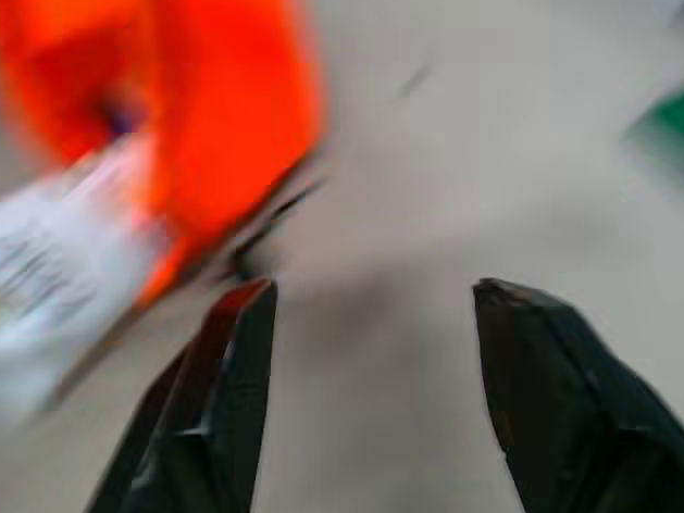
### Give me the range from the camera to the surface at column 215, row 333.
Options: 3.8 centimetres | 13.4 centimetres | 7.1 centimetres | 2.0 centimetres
7.1 centimetres

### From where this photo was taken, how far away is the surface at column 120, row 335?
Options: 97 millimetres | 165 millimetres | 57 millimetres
165 millimetres

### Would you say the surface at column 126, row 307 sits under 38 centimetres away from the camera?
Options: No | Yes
Yes

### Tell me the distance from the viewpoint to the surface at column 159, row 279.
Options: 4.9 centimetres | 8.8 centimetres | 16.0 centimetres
16.0 centimetres

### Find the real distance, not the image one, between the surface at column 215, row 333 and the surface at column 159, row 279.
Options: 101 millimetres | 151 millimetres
101 millimetres

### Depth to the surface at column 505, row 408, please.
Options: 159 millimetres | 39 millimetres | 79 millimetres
79 millimetres

